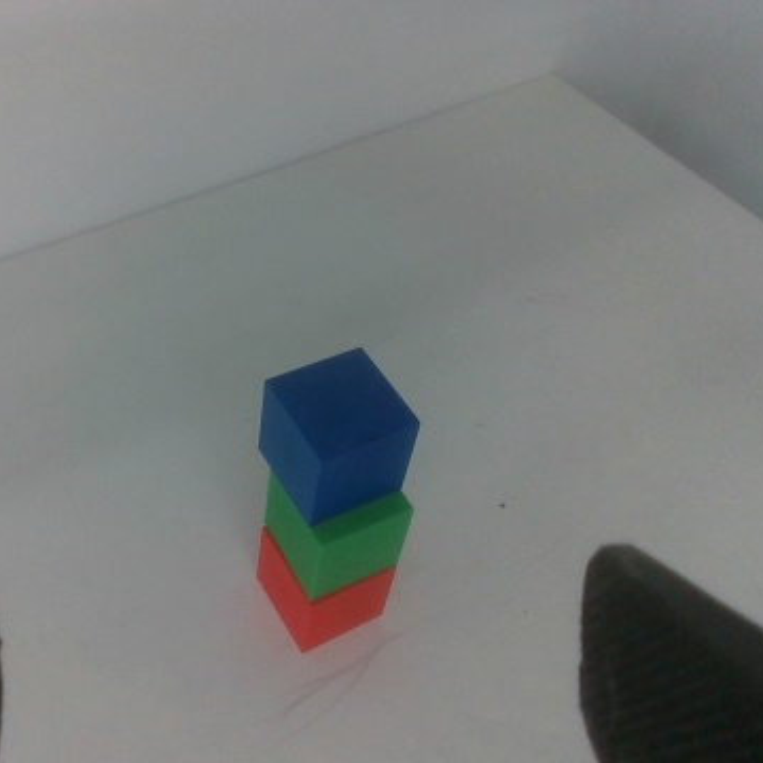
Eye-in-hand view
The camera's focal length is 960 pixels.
the blue cube at (x=340, y=422) depth along approach from fingertips:
27cm
axial distance tip to the green cube at (x=344, y=549):
28cm
the blue cube at (x=340, y=422) side relative to gripper (left/right):
right
hand lateral shift for the green cube at (x=344, y=549):
3cm to the right
